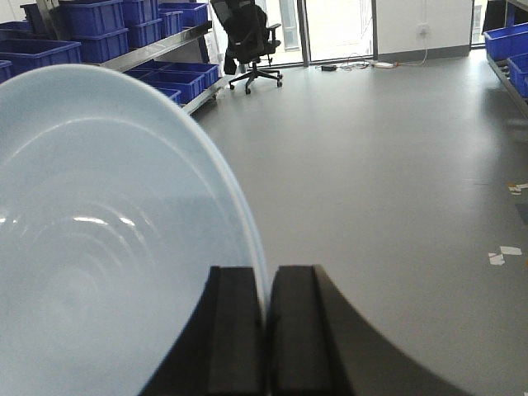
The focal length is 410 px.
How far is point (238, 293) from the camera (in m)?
0.099
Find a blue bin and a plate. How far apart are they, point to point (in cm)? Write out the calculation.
Blue bin: pixel (92, 18), depth ≈ 233.6 cm
Plate: pixel (121, 201), depth ≈ 17.0 cm
Difference in the image plane ≈ 131.4 cm
Depth difference = 233.6 - 17.0 = 216.6 cm
Distance = sqrt(difference in the image plane^2 + depth difference^2) = sqrt(131.4^2 + 216.6^2) = 253.3 cm
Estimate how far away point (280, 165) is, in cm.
256.7
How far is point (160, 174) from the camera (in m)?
0.176
